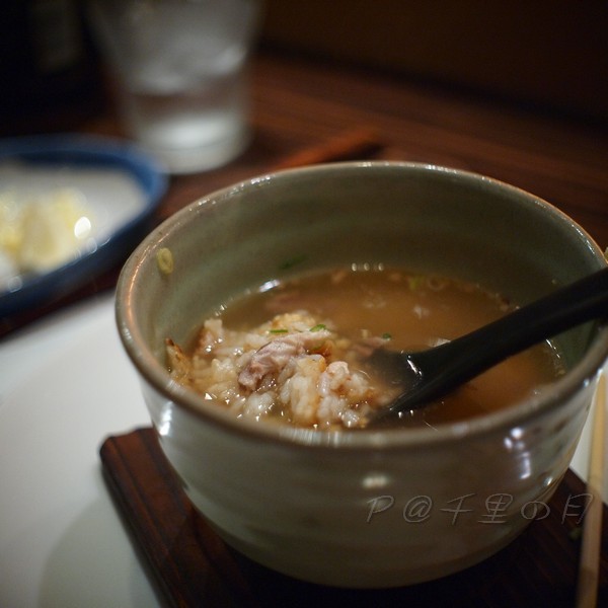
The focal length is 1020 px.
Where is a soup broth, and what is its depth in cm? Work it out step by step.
Pixel: (334, 342)
Endpoints: (170, 354), (550, 345)
Apparent size = sqrt((550 - 170)^2 + (354 - 345)^2) = 380 px
True size ≈ 10.3 cm
Distance from the camera = focal length * true size / apparent size = 1020 * 10.3 / 380 = 27.6 cm
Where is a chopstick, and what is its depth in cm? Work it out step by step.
Pixel: (595, 508)
Endpoints: (587, 607), (603, 374)
Apparent size = sqrt((603 - 587)^2 + (607 - 374)^2) = 234 px
True size ≈ 5.4 cm
Distance from the camera = focal length * true size / apparent size = 1020 * 5.4 / 234 = 23.5 cm
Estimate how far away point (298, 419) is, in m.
0.246
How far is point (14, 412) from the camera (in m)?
0.284
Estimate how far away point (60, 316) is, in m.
0.348
